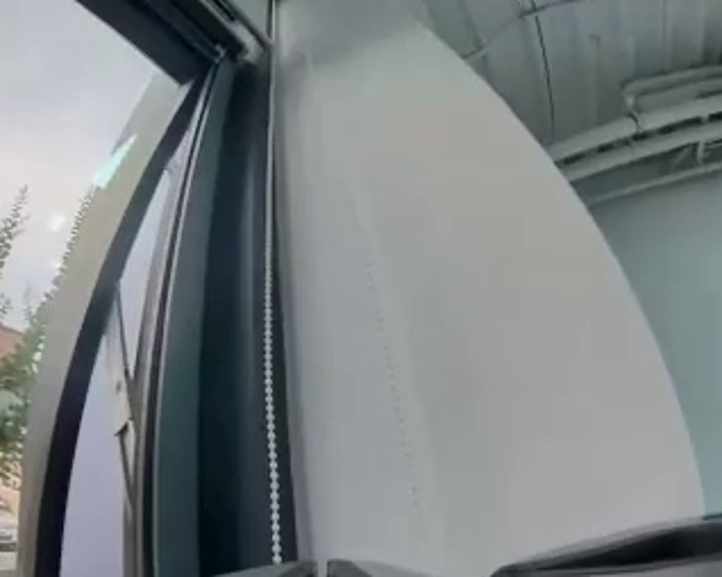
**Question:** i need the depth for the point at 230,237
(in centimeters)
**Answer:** 30.7

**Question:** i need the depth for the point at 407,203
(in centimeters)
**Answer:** 28.0

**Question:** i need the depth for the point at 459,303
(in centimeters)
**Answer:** 21.6

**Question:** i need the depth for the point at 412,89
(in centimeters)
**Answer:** 35.6

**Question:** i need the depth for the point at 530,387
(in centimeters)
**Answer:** 17.1

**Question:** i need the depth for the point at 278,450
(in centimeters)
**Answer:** 20.0

